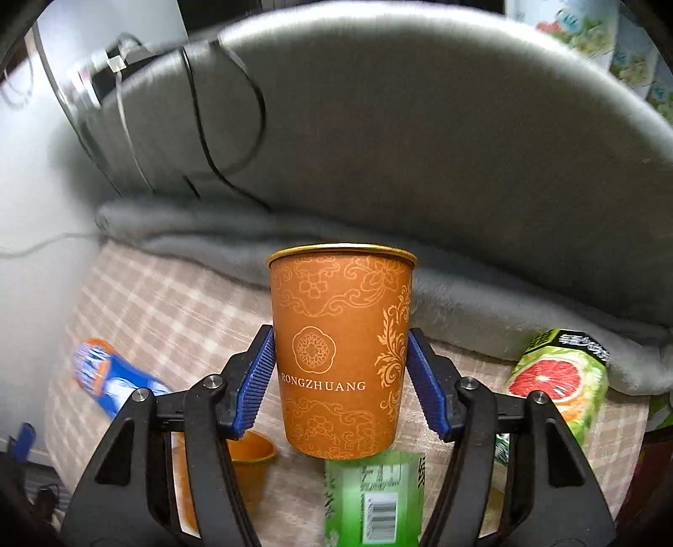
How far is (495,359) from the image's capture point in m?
0.14

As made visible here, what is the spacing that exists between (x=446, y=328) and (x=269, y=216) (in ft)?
0.42

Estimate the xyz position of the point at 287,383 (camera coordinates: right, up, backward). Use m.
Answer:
(-0.021, -0.048, -0.099)

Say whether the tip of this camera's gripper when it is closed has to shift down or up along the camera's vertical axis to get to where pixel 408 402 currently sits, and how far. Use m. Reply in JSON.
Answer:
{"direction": "down", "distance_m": 0.047}

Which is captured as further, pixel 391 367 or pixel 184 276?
pixel 184 276

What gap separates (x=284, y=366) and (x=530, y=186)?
13.6 cm

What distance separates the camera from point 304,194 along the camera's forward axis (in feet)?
0.51

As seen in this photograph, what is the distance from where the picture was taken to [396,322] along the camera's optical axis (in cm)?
9.5

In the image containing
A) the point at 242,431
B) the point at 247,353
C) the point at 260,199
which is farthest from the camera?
the point at 260,199

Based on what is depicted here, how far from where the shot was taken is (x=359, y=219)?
0.493 ft

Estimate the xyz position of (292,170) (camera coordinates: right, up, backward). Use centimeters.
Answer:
(-2.6, 5.6, -14.2)

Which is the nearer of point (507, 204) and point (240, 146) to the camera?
point (507, 204)

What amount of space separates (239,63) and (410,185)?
10.5cm

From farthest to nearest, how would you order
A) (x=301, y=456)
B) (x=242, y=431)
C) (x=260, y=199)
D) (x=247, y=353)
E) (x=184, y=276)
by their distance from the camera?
(x=184, y=276)
(x=260, y=199)
(x=301, y=456)
(x=247, y=353)
(x=242, y=431)

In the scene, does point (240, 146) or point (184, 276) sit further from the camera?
point (184, 276)

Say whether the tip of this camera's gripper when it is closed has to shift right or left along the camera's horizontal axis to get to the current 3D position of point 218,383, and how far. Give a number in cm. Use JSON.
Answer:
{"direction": "left", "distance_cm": 4.0}

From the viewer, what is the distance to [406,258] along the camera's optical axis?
9.8 cm

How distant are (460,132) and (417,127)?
18mm

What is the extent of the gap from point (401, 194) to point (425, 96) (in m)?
0.06

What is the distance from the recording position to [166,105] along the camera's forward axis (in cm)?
12.3

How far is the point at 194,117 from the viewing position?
12.8 cm

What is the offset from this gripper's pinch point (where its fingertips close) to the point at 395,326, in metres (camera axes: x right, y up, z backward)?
(0.020, 0.014, 0.034)

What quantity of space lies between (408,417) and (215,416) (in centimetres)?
11.7

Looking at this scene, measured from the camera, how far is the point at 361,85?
8.7cm

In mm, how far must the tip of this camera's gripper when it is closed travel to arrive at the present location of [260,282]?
82

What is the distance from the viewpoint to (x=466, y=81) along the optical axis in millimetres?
69

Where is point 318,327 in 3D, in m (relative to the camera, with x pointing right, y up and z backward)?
(-0.007, -0.022, -0.091)
